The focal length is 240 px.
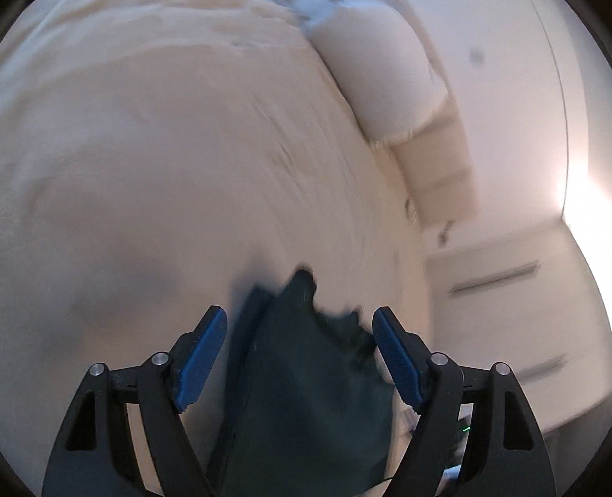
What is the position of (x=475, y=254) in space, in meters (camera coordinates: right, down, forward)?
(1.716, 0.062, 2.039)

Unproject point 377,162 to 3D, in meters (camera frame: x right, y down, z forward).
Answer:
(0.315, -0.381, 1.000)

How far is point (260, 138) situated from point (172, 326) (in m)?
0.244

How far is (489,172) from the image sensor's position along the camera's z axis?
155.3cm

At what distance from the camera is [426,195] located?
168.2 cm

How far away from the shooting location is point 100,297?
103 mm

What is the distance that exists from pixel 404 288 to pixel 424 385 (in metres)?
0.840

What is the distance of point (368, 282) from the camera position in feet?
1.688

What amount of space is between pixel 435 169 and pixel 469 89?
712mm

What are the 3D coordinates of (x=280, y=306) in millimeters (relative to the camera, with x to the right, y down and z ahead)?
(-25, 56, 231)

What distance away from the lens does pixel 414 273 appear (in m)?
1.089

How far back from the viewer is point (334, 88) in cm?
75.2

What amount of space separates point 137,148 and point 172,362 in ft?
0.515

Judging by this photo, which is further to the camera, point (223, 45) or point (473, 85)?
point (473, 85)

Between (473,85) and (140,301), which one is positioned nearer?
(140,301)

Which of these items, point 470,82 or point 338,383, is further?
point 470,82

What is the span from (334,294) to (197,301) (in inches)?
9.24

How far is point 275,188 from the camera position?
293 millimetres

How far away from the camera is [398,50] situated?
2.100ft

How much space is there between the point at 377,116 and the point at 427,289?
1.055m

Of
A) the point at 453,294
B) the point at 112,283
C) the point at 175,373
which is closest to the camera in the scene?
the point at 175,373

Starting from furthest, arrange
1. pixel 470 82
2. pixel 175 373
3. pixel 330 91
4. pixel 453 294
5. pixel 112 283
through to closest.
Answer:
pixel 453 294 → pixel 470 82 → pixel 330 91 → pixel 112 283 → pixel 175 373

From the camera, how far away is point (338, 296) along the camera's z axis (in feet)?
1.229
